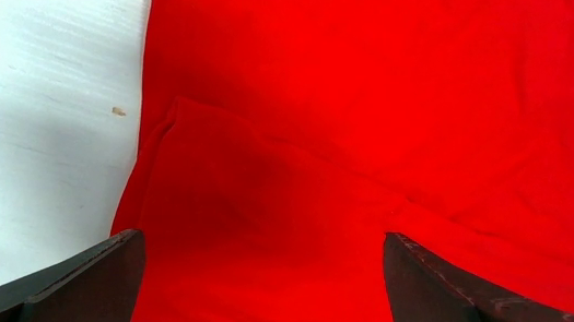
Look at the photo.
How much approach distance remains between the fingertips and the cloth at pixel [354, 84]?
approx. 0.093 m
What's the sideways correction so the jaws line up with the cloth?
0.043 m to the right
